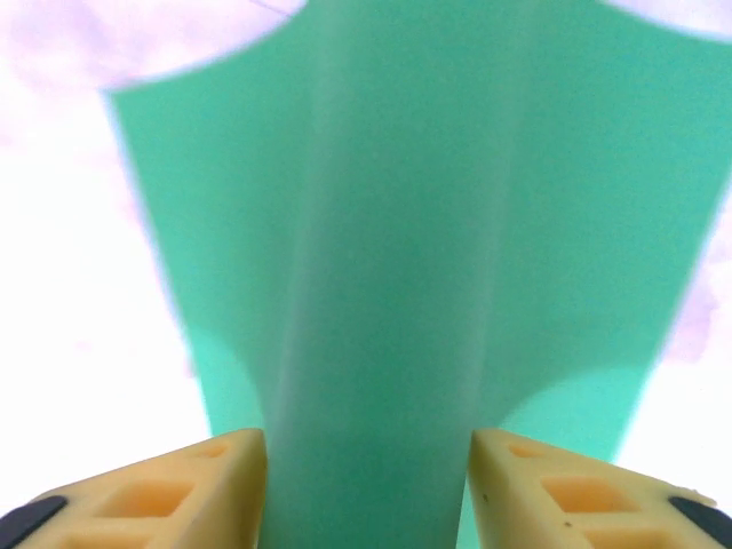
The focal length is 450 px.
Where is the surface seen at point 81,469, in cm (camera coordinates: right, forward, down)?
(-9.0, 14.1, 6.0)

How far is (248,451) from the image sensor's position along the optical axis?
81 mm

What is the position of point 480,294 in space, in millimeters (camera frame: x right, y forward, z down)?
(25, 97, 3)

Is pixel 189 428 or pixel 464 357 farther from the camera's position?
pixel 189 428

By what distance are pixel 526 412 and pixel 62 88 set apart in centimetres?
14.2

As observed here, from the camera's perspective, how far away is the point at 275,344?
11.6cm

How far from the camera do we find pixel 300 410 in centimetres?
8.6

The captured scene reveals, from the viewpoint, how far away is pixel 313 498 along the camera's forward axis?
0.268 feet

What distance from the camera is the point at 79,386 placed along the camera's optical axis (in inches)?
5.22

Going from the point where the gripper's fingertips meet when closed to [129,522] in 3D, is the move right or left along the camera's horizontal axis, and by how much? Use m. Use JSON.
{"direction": "left", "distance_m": 0.031}

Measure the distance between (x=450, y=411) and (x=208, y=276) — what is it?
69 millimetres

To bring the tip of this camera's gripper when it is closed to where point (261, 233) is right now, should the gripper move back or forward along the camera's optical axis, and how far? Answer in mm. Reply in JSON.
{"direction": "forward", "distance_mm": 19}

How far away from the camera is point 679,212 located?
10.3 cm

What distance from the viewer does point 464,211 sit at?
0.09 meters

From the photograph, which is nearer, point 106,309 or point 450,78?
point 450,78

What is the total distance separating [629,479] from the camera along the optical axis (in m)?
0.07

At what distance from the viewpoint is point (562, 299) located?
4.27 inches

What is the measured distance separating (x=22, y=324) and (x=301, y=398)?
0.10 m

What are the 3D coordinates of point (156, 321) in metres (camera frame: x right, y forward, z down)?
(-0.059, 0.125, 0.012)

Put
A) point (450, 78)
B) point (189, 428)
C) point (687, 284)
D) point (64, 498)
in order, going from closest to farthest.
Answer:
1. point (64, 498)
2. point (450, 78)
3. point (687, 284)
4. point (189, 428)

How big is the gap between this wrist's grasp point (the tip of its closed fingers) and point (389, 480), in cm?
1.3

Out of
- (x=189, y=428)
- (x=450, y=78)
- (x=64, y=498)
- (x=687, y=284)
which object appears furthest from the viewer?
(x=189, y=428)

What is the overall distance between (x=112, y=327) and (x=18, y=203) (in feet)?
0.14

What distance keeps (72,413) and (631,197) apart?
16.5cm

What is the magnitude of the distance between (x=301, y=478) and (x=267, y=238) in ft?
0.19

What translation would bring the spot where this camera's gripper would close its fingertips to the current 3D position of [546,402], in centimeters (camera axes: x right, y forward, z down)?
(4.5, 2.0, -0.4)

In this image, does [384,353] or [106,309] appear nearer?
[384,353]
